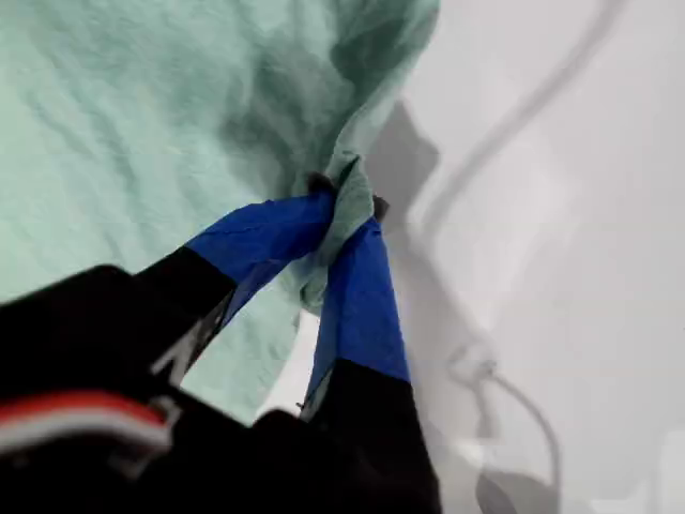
The surface at 469,410 and the surface at 682,365: which is further from the camera? Answer: the surface at 469,410
So how far is the surface at 469,410 from the surface at 682,365? Answer: 9.7 cm
Give the depth of the surface at 645,135 relative to the camera. Answer: 19.6 cm
